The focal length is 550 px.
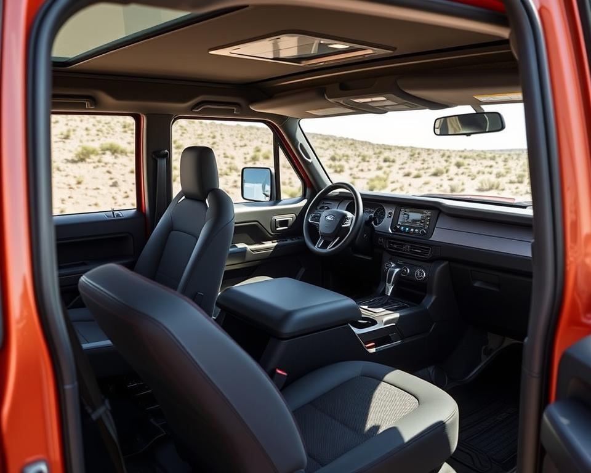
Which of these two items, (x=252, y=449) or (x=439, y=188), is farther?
(x=439, y=188)

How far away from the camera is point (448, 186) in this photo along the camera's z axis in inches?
826

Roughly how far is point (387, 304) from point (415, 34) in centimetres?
180

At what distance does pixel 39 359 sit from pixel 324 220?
327 cm

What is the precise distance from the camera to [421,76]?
3.37 m

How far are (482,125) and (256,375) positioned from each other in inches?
94.5

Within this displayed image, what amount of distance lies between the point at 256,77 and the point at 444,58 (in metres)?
1.49

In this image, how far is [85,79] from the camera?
3.64 m

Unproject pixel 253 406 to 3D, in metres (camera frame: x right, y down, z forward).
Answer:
(-0.10, 0.42, 1.34)

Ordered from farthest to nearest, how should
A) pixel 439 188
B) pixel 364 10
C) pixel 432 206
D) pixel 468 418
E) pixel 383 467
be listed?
1. pixel 439 188
2. pixel 432 206
3. pixel 468 418
4. pixel 383 467
5. pixel 364 10

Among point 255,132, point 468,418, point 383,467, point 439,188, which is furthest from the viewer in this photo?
point 255,132

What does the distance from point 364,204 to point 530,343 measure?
301 centimetres

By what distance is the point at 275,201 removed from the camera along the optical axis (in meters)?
4.72

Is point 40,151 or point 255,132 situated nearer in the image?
point 40,151

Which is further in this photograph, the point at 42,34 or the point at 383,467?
the point at 383,467

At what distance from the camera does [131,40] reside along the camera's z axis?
9.34ft

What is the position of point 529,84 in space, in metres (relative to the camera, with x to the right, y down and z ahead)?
(0.57, -0.37, 1.33)

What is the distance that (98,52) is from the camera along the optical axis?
122 inches

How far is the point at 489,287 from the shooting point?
3.37 metres

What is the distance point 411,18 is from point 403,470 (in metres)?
1.31

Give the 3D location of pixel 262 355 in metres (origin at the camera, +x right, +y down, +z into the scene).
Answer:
(-0.15, 0.55, 2.56)

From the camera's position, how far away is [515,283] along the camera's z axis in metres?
3.17

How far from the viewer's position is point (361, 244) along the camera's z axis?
419 centimetres
